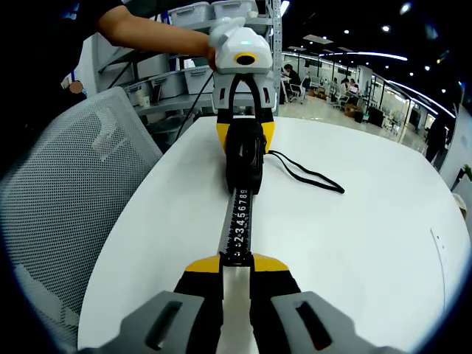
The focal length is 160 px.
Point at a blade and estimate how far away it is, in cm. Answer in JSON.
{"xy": [234, 254], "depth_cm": 12.0}
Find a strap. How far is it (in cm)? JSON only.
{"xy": [336, 188], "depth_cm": 20.9}
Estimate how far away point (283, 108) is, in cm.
346.4
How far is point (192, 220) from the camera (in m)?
0.180
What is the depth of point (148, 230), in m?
0.165
